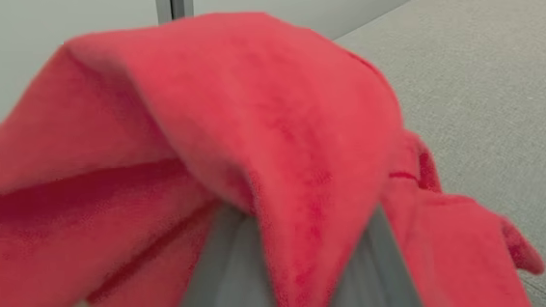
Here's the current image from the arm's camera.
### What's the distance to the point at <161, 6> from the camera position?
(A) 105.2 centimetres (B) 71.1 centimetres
B

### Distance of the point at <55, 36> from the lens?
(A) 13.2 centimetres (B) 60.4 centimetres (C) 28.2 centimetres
B

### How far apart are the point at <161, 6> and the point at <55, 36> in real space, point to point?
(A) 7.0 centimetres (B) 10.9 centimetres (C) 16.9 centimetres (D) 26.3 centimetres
C

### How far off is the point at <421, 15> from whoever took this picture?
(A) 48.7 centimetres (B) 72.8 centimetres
B

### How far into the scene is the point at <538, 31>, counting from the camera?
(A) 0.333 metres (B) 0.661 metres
B

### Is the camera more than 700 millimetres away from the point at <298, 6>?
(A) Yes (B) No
A

